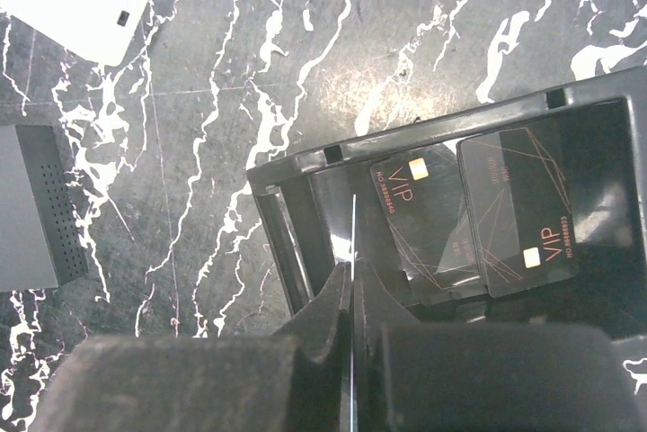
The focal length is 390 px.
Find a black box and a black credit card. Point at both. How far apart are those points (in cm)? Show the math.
Black box: pixel (31, 256), depth ≈ 23.7 cm
Black credit card: pixel (513, 175), depth ≈ 21.8 cm
Difference across the image ≈ 29.2 cm
Depth difference = 23.7 - 21.8 = 1.9 cm
Distance = sqrt(difference across the image^2 + depth difference^2) = sqrt(29.2^2 + 1.9^2) = 29.3 cm
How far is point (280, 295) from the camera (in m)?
0.26
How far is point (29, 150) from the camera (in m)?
0.23
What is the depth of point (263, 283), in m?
0.26
